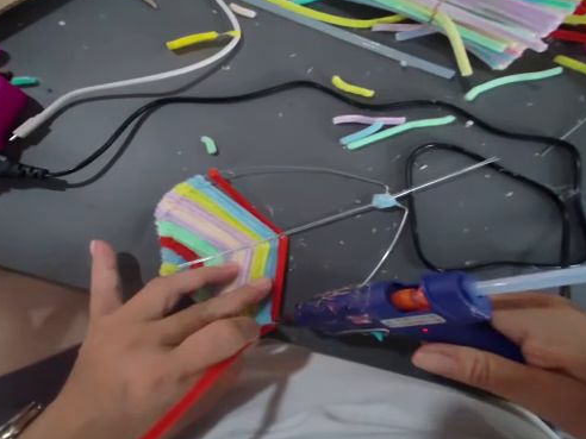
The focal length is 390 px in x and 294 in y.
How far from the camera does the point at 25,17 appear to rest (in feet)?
0.929

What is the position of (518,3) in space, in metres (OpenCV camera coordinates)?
(0.144, -0.185, 0.255)

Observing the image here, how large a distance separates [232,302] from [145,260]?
0.076 meters

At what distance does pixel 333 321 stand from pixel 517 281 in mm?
88

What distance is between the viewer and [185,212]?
25.5 cm

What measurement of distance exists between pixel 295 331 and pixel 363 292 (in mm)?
89

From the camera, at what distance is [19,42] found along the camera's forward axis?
0.914 feet

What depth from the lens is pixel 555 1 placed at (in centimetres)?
25.2

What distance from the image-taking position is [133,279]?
259 mm

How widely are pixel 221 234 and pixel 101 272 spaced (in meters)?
0.079

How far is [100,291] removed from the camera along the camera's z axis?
22.2 centimetres

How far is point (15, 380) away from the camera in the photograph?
0.300m

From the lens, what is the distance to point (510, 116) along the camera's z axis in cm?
29.4

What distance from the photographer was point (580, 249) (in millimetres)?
277

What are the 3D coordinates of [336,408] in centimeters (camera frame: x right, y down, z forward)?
(2.4, 14.1, 22.7)

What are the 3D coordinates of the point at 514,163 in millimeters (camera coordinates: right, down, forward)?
(156, -53, 286)
